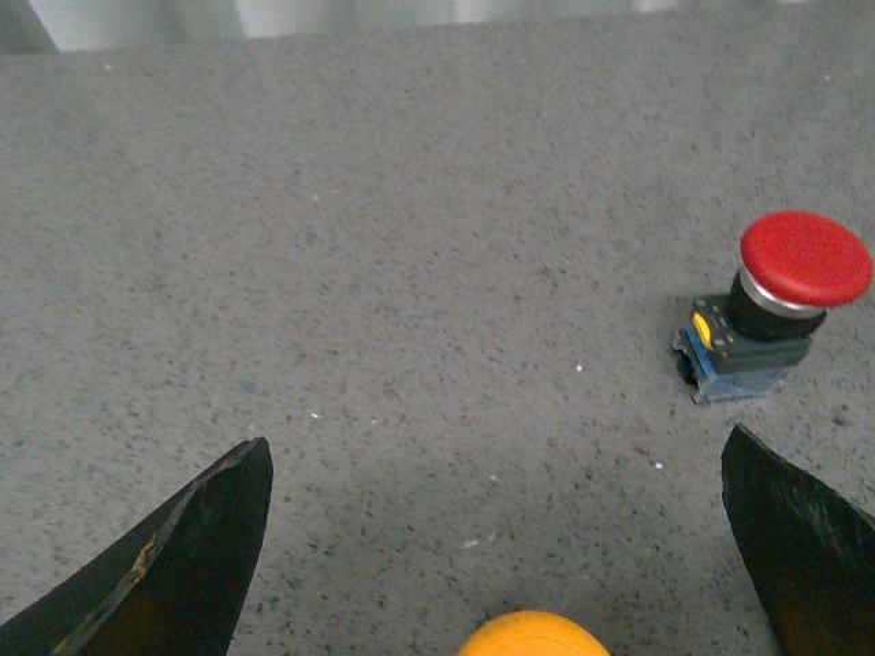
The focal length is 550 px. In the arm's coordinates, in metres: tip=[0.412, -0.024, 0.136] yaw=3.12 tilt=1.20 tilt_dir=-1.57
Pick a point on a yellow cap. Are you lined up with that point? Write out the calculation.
Yellow cap: at (533, 637)
Spot straight below the gripper: (475, 588)
Error right in the image: about 0.010 m
Error up in the image: about -0.028 m
Image right, in the arm's axes = (cos(yaw), sin(yaw)) = (cos(3.12), sin(3.12)) = (-1.000, 0.022)
Image up, in the arm's axes = (-sin(yaw), cos(yaw)) = (-0.022, -1.000)
Move = error right * image right + error up * image up = 0.010 * (-1.000, 0.022) + (-0.028) * (-0.022, -1.000) = (-0.009, 0.028) m
Goal = tip + move = (0.412, -0.024) + (-0.009, 0.028) = (0.403, 0.004) m
Distance to move = sqrt((-0.009)^2 + 0.028^2) = 0.029 m
Lined up (within 0.02 m)? 0.029 >= 0.02, so no
